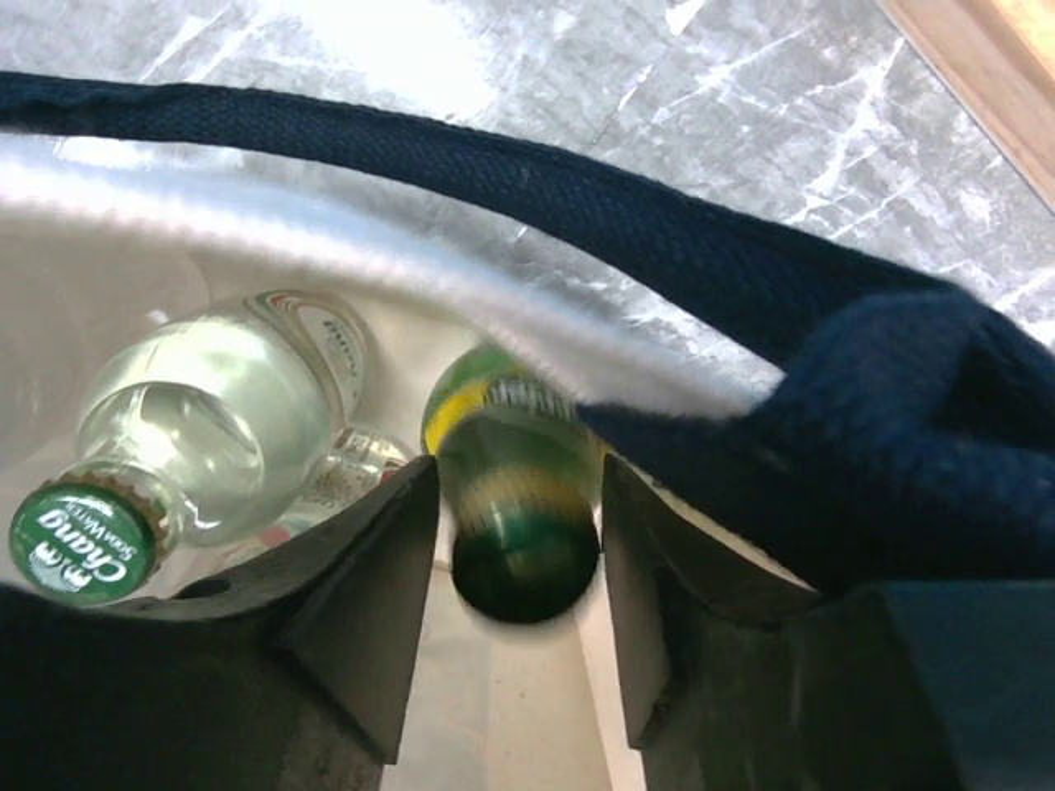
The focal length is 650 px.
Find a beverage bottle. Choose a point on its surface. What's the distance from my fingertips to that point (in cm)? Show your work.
Where the fingertips would meet: at (516, 472), depth ~ 14.9 cm
Beverage bottle: at (210, 421), depth ~ 16.3 cm
Forward = object depth - fingertip depth = 16.3 - 14.9 = 1.4 cm
Right of the fingertips ~ -7.8 cm
Down from the fingertips ~ -1.1 cm
Total distance = sqrt(forward**2 + right**2 + down**2) = sqrt(1.4**2 + (-7.8)**2 + (-1.1)**2) = 8.0 cm
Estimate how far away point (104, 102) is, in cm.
24.7
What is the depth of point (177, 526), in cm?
14.1
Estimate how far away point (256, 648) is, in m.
0.061
